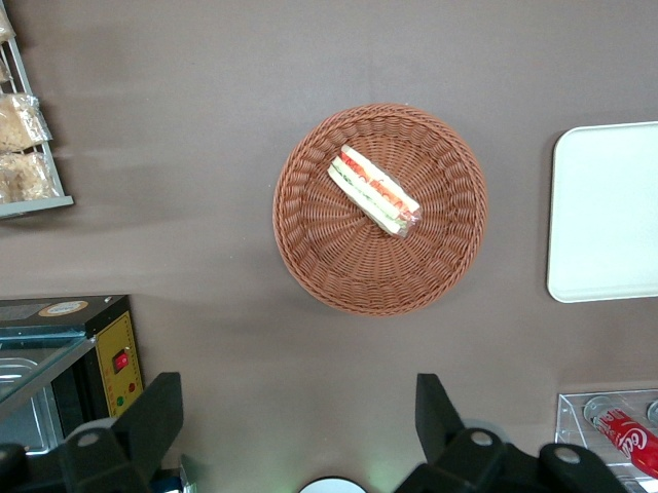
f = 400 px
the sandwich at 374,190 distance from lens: 49.6 centimeters
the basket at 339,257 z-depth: 60.4 centimeters
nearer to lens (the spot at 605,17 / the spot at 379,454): the spot at 605,17
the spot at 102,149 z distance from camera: 58.1 centimeters
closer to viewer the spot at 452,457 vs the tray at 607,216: the spot at 452,457
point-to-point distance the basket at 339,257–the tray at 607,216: 40.9 centimeters
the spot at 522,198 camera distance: 59.6 centimeters
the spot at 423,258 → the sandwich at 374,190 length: 16.1 centimeters
